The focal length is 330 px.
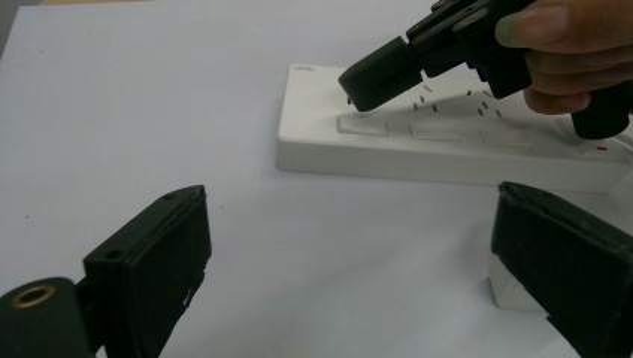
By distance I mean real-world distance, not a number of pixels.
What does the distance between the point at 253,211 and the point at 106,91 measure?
159 mm

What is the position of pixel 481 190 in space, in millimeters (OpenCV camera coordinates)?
(103, 7, 202)

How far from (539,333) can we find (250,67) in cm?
26.5

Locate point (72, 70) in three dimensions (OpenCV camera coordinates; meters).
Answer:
(-0.193, -0.086, 0.253)

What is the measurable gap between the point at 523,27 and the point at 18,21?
0.403 m

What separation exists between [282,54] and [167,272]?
0.871 feet

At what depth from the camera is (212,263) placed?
15.4 centimetres

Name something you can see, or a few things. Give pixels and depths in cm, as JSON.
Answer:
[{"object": "flat white plastic power strip", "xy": [447, 142], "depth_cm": 19.3}]

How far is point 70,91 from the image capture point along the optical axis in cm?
23.5

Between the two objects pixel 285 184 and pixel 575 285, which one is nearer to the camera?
pixel 575 285

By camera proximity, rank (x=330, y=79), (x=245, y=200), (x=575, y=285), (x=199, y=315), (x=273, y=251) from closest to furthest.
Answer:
1. (x=575, y=285)
2. (x=199, y=315)
3. (x=273, y=251)
4. (x=245, y=200)
5. (x=330, y=79)

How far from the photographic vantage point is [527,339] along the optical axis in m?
0.142

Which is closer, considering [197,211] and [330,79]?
[197,211]

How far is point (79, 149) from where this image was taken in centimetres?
19.7

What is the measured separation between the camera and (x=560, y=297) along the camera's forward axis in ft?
0.233

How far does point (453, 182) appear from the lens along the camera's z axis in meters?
0.203

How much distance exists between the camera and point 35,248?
5.97 inches

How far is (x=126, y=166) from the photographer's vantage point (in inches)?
7.53
